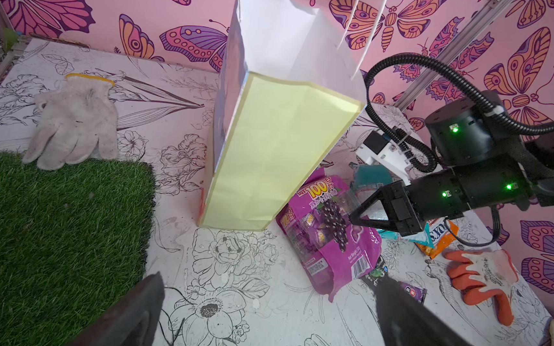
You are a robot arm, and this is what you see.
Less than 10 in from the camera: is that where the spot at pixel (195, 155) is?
no
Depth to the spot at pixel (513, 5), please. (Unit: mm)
643 mm
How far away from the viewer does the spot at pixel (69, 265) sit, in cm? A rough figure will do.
25 cm
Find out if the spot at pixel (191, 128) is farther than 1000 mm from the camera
no
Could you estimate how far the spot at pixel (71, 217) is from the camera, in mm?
277 mm
